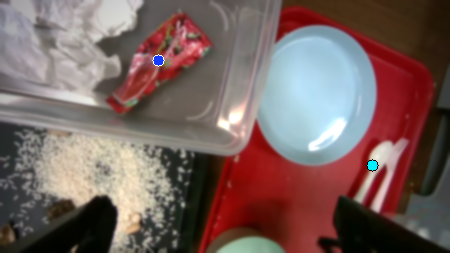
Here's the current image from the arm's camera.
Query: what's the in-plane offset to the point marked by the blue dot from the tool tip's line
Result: 7.6 centimetres left, then 2.7 centimetres up
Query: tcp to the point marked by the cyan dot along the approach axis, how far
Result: 22.1 centimetres
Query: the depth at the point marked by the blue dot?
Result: 25.9 centimetres
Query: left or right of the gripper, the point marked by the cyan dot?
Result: Right
